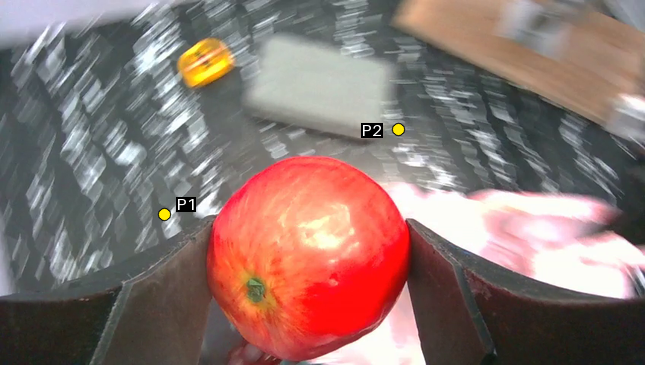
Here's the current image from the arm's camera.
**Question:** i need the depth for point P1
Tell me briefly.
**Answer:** Roughly 449 millimeters.

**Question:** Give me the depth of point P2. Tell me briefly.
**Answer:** The depth is 524 millimeters.

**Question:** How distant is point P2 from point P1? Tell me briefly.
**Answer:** It's about 371 millimeters.

